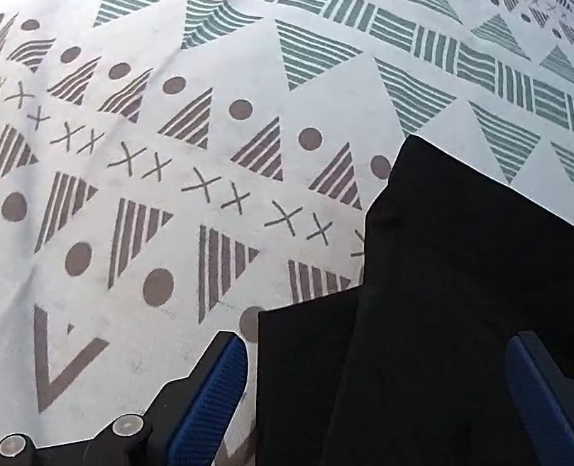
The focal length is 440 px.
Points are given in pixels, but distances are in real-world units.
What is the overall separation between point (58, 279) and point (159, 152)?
0.087 m

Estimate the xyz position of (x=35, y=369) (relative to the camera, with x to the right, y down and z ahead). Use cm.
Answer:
(-11.4, 5.9, 16.3)

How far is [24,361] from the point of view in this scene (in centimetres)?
16.1

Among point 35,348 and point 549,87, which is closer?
point 35,348

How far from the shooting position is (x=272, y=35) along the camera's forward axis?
30.2 centimetres

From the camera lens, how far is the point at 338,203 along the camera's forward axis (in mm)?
238

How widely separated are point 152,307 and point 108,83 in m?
0.153

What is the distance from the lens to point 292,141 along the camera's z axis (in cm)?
25.6

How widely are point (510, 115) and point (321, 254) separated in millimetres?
224

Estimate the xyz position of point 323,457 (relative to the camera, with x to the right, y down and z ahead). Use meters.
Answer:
(0.011, 0.089, 0.158)

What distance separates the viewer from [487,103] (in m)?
0.321

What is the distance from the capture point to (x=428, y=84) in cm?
31.6

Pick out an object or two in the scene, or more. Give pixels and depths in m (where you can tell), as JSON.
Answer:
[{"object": "black garment", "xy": [497, 367]}, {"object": "patterned bedspread", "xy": [157, 28], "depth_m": 0.288}]

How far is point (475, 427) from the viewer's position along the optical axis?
166 millimetres

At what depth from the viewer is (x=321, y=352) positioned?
18.0cm

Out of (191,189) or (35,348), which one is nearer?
(35,348)

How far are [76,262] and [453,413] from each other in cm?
18.5

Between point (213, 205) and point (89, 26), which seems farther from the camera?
point (89, 26)
